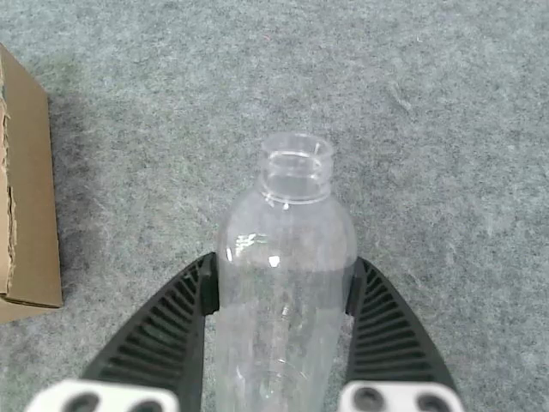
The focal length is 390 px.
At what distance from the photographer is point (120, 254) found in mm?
242

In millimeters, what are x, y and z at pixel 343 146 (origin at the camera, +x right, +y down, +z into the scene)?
(43, -43, 271)

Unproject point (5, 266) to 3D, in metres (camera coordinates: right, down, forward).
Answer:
(-0.132, 0.028, 0.184)

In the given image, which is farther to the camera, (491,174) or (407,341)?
(491,174)

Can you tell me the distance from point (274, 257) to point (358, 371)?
56mm

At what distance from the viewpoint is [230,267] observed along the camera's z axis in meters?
0.136

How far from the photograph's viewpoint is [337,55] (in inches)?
11.96

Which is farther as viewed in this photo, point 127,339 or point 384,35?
point 384,35

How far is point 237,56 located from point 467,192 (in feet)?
0.650

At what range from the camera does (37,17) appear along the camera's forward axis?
1.065ft

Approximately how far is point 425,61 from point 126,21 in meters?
0.243

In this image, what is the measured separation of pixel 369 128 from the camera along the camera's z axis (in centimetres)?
27.7

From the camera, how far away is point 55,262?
23.2 cm

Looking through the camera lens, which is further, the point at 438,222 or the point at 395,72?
the point at 395,72

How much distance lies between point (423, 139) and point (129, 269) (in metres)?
0.214

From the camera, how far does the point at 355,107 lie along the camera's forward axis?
0.932ft

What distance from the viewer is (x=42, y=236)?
224 mm
